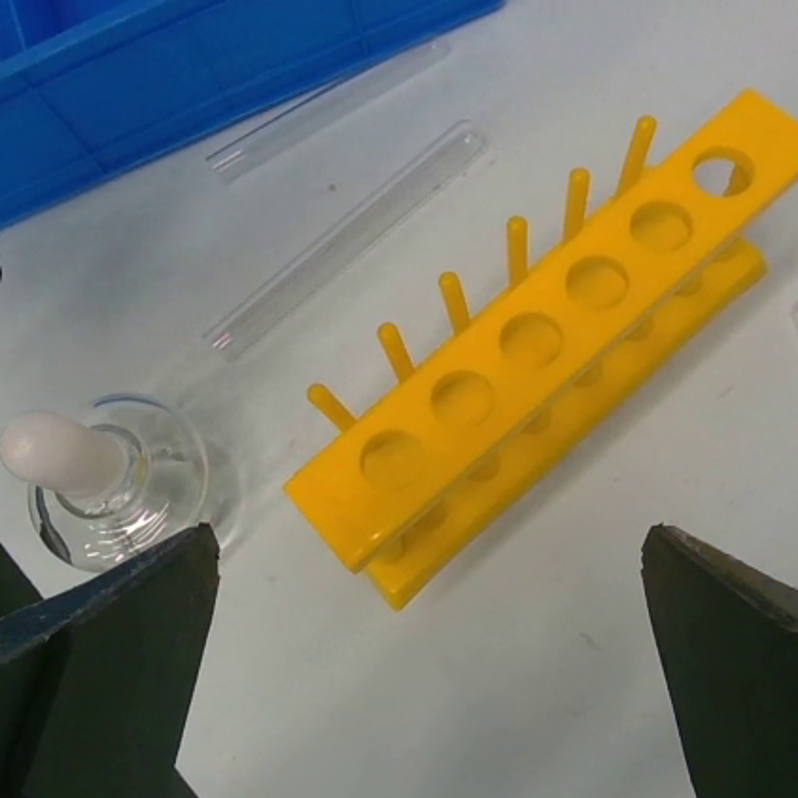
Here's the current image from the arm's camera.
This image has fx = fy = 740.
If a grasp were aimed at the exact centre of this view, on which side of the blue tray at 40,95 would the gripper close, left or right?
right

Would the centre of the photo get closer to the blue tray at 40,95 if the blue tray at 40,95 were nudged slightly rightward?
yes

